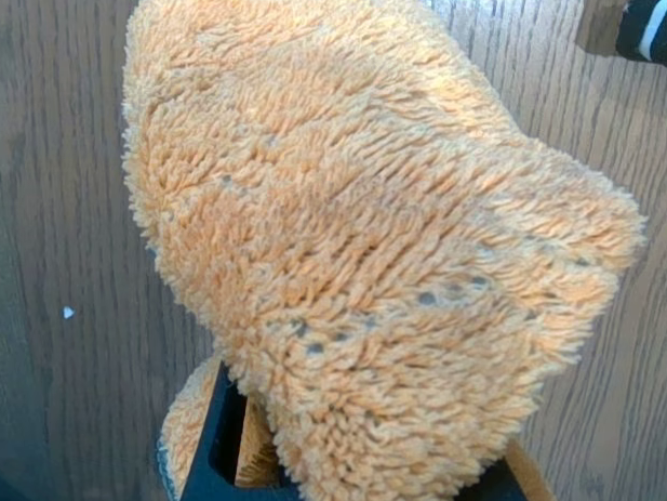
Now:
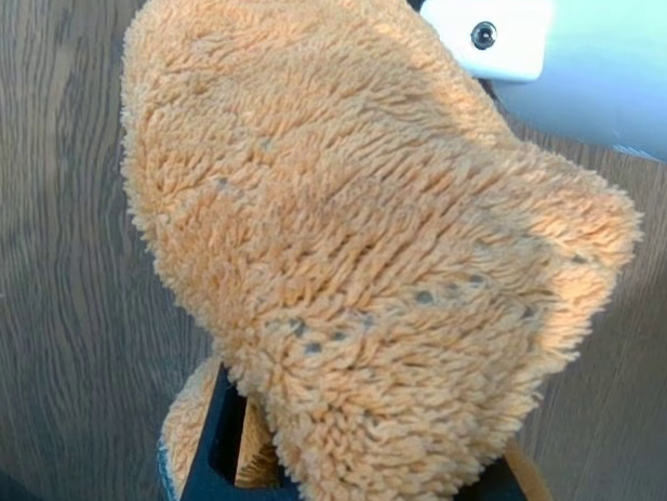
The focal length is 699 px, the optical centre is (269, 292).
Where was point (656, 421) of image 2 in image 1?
out of view
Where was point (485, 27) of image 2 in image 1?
out of view
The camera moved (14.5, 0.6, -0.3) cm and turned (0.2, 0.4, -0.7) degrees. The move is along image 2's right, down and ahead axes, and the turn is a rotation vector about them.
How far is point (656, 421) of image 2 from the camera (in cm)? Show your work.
In image 1: out of view, so can't triangulate
Estimated depth ≈ 47.6 cm
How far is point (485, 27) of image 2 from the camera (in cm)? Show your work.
In image 1: out of view, so can't triangulate
Estimated depth ≈ 26.0 cm
